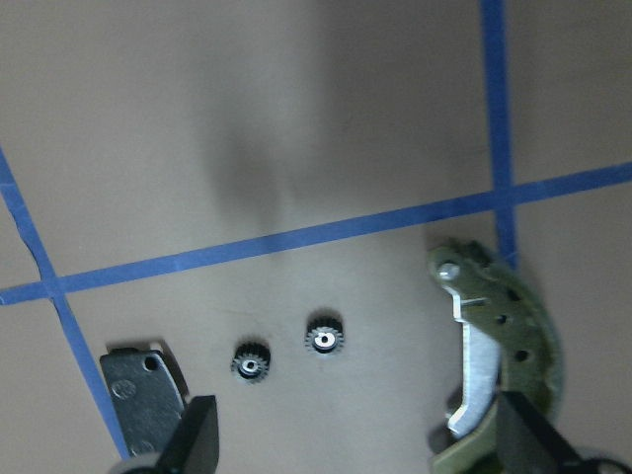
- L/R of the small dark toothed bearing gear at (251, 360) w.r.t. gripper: left
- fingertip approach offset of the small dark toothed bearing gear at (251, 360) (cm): 8.8
